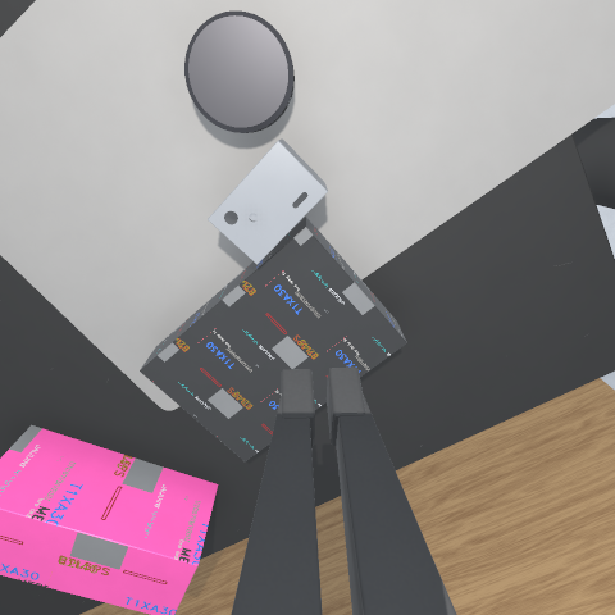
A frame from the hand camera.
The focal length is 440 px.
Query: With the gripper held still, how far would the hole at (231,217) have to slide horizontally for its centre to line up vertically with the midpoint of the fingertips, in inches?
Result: 2.4
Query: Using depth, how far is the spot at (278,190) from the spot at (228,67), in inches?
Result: 4.0
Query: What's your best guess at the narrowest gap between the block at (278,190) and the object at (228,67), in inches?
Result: 0.6
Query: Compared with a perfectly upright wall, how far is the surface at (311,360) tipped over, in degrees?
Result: 90
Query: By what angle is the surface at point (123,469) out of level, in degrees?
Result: 90
